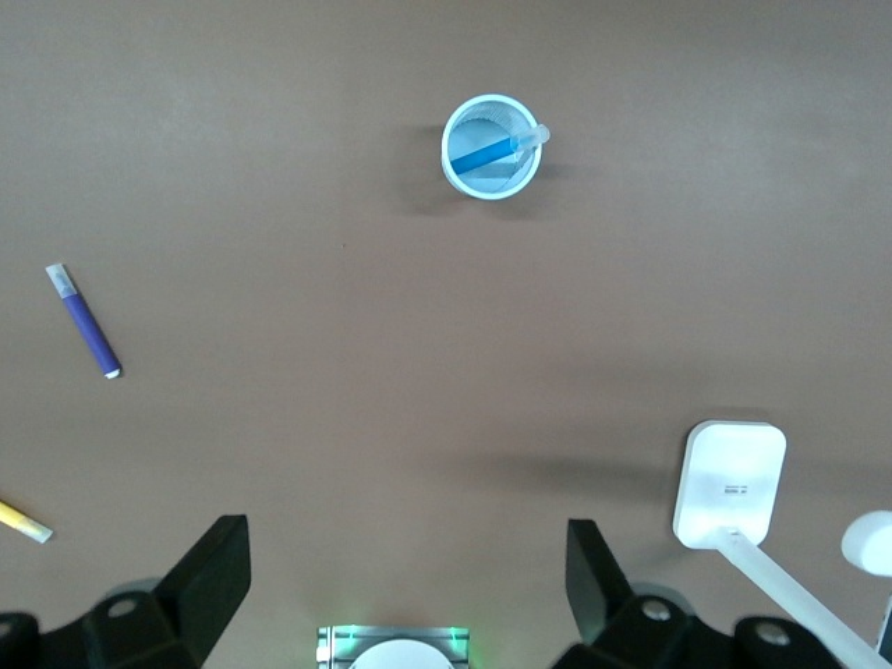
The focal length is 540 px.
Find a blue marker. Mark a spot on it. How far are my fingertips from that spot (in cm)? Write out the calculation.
Where the fingertips would meet: pixel (414, 533), depth: about 16.4 cm
Blue marker: pixel (73, 300), depth: about 56.9 cm
Forward = object depth - fingertip depth = 56.9 - 16.4 = 40.5 cm
Right of the fingertips: about -39.0 cm
Down from the fingertips: about -9.9 cm
Total distance = sqrt(forward^2 + right^2 + down^2) = sqrt(40.5^2 + (-39.0)^2 + (-9.9)^2) = 57.1 cm
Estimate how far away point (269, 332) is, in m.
0.598
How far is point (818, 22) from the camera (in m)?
0.559
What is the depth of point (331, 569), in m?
0.669
